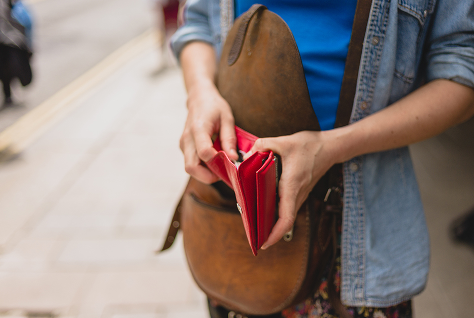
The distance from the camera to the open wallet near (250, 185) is 52.1 cm.
